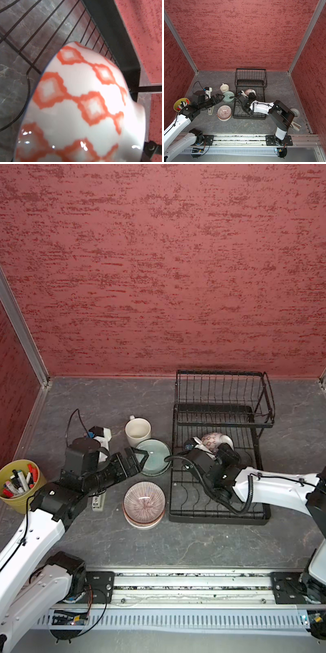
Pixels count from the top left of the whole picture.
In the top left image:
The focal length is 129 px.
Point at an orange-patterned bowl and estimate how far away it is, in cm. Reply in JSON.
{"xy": [77, 116], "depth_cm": 5.8}
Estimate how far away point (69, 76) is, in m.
0.065
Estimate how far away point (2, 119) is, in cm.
13.3
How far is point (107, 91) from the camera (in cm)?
6.7
